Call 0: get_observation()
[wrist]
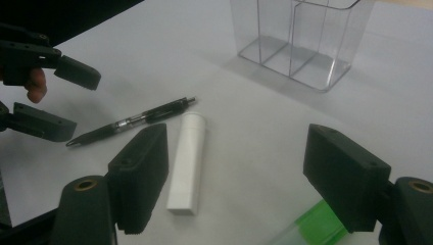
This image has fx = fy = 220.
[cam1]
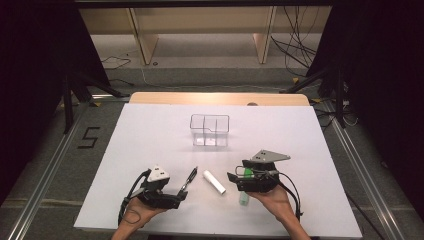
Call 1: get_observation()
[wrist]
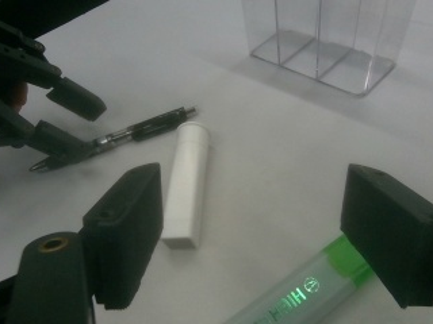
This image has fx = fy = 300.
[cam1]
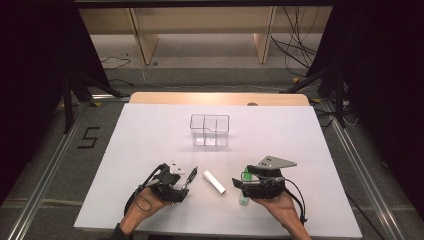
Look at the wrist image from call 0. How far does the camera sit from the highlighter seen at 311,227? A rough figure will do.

6 inches

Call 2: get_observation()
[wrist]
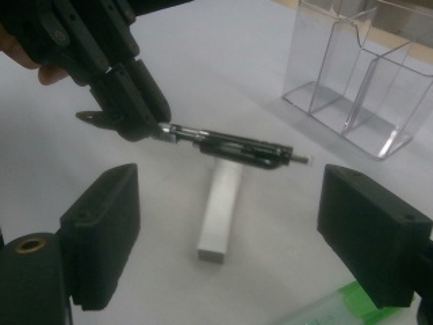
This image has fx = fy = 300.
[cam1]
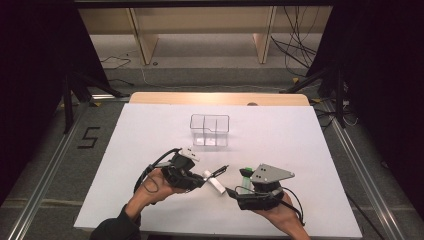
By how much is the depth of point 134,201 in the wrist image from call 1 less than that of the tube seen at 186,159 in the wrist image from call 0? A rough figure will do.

4 inches

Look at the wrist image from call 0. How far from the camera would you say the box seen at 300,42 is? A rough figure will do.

8 inches

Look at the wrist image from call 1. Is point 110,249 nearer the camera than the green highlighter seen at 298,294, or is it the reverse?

point 110,249

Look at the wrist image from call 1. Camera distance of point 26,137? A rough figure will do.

8 inches

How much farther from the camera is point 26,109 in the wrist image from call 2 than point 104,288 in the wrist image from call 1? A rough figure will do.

10 inches

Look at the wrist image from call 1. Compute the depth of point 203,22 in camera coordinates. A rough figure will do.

14 inches

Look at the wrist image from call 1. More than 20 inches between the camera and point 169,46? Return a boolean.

false

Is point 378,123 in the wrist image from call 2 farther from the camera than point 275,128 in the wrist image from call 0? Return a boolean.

true

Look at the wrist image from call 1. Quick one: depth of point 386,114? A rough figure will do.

9 inches

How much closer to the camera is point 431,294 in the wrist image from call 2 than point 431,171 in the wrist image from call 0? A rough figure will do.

4 inches

